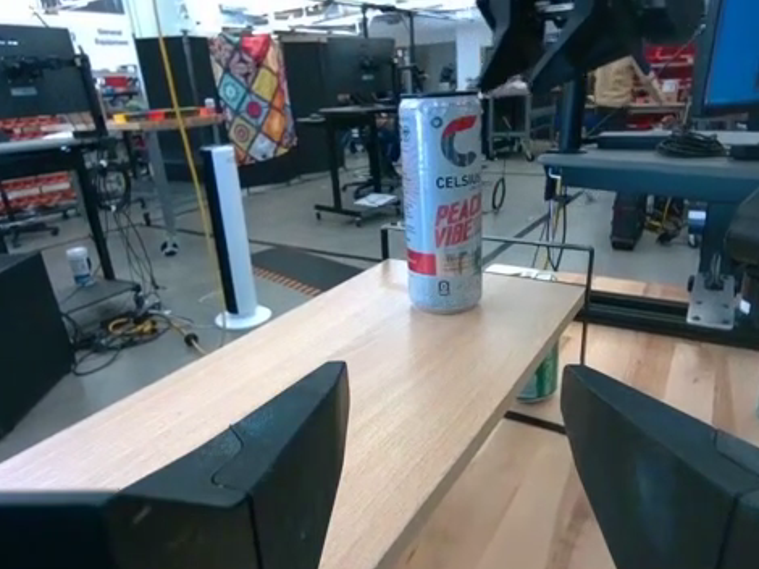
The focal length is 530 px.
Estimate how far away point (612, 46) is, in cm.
36.3
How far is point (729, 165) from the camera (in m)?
0.91
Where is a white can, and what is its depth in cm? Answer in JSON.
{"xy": [78, 257], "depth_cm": 306.8}
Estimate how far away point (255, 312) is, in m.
2.83
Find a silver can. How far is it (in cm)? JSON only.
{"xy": [441, 141], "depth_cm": 34.7}
